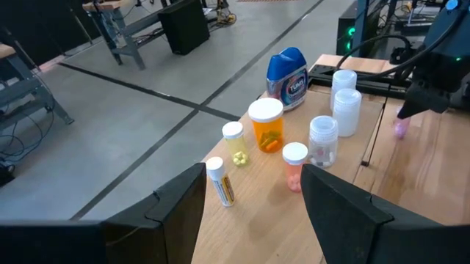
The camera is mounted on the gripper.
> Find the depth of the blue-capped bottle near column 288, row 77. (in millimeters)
It's about 356 mm away.
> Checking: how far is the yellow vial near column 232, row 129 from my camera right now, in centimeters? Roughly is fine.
Depth: 30 cm.
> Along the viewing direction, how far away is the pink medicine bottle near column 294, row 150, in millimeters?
Maybe 254 mm.
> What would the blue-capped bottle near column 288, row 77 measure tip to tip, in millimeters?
That's around 95 mm.
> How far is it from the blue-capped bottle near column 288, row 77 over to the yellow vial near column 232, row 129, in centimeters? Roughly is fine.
They're about 13 cm apart.
